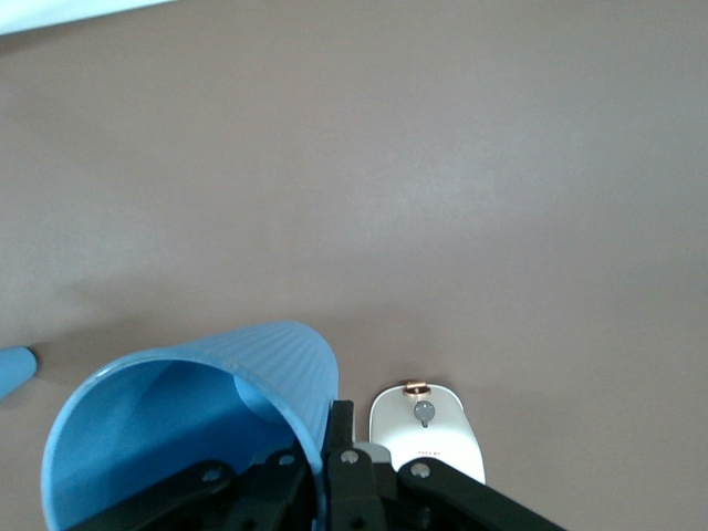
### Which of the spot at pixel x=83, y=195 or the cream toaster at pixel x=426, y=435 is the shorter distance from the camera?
The cream toaster at pixel x=426, y=435, it seems.

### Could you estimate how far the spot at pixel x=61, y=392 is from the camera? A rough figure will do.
About 67 centimeters.

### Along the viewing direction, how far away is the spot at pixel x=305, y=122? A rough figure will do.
It's about 62 centimeters away.

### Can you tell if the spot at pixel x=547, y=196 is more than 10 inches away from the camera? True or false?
True

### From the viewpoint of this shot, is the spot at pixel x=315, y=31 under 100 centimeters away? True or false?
True

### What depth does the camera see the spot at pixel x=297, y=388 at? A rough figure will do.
It's 13 centimeters away.

